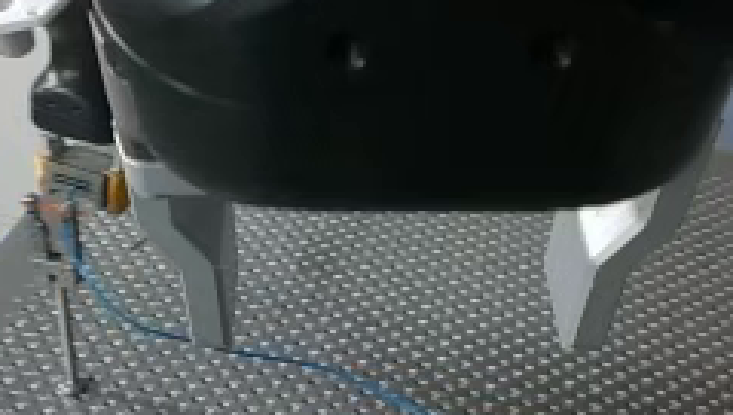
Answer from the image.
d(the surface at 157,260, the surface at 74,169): 253 millimetres
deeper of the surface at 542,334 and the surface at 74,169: the surface at 542,334
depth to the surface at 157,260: 804 millimetres
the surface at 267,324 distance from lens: 747 millimetres
